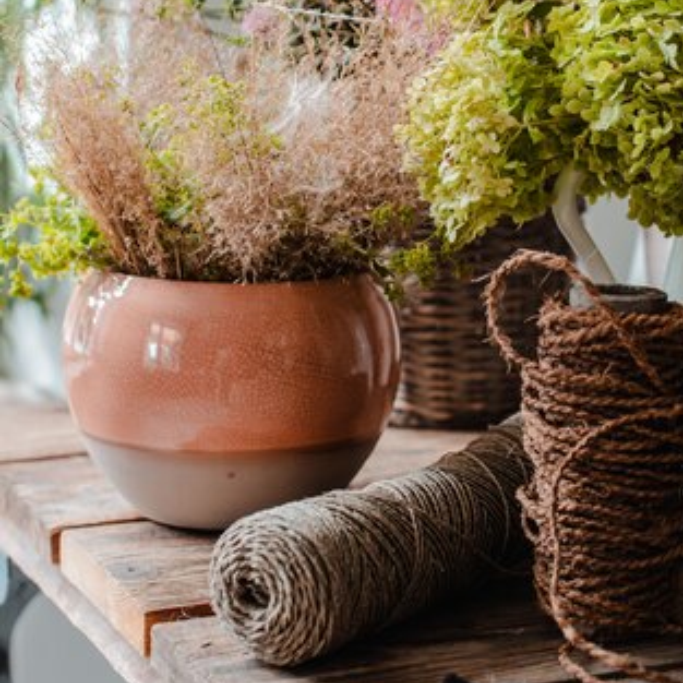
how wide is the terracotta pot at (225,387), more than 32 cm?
no

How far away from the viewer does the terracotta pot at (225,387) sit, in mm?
Somewhere near 1119 mm.

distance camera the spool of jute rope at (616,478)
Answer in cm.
102.5 cm.

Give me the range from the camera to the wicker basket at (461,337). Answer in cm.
Roughly 137.9 cm from the viewpoint.

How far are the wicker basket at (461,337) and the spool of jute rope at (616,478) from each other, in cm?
roughly 36.1 cm

